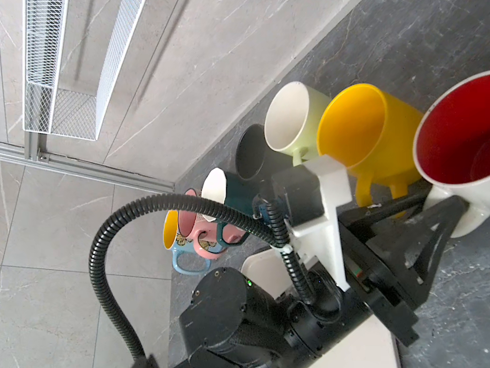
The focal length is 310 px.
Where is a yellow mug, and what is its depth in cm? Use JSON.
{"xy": [369, 124], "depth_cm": 34.4}
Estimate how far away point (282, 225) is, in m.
0.206
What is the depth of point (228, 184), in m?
0.480
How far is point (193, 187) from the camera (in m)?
0.881
